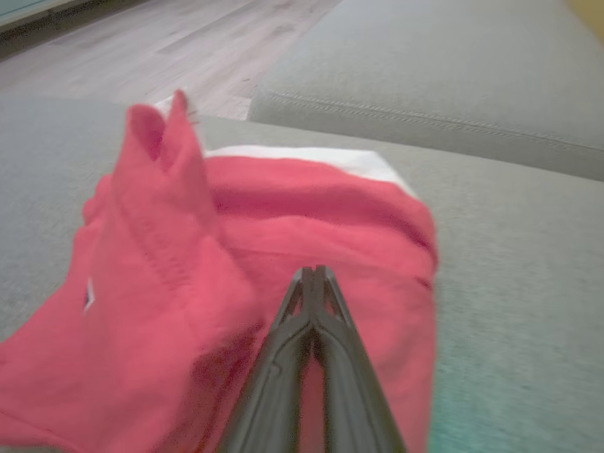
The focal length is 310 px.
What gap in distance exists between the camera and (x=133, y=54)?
159.0 centimetres

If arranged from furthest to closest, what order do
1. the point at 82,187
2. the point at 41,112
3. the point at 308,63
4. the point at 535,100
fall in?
the point at 308,63 > the point at 535,100 > the point at 41,112 > the point at 82,187

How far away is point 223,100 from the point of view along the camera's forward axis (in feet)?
3.94

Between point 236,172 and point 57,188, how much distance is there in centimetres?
16.2

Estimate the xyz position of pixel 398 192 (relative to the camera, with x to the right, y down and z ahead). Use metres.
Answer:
(0.040, -0.014, 0.130)

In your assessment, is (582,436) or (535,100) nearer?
(582,436)

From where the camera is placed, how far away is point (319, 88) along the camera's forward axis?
418 millimetres

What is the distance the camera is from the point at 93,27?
6.422ft

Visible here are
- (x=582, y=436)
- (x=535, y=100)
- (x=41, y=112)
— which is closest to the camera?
(x=582, y=436)

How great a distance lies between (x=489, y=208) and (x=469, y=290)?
7.3cm

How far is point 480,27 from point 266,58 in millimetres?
1174

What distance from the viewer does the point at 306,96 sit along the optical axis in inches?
16.47

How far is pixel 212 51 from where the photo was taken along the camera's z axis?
156.2 cm

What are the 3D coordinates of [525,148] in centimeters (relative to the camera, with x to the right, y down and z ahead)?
(25.6, -8.9, 35.1)

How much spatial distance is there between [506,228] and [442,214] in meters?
0.04

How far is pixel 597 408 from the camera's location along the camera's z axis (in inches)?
4.30

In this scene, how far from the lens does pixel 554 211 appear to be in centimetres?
19.4

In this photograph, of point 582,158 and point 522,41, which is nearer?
point 582,158

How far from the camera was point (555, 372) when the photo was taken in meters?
0.12

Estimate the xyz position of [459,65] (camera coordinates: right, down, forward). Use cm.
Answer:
(20.5, -21.0, 41.0)

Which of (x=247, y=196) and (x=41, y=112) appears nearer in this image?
(x=247, y=196)

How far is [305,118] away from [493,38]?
0.31 meters

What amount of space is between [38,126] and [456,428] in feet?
1.30
